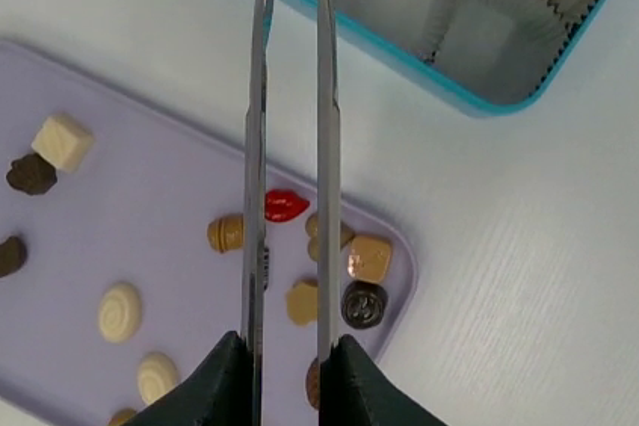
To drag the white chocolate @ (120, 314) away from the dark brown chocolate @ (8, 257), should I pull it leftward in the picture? No.
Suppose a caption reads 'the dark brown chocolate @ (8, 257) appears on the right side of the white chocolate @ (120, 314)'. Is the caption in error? Yes.
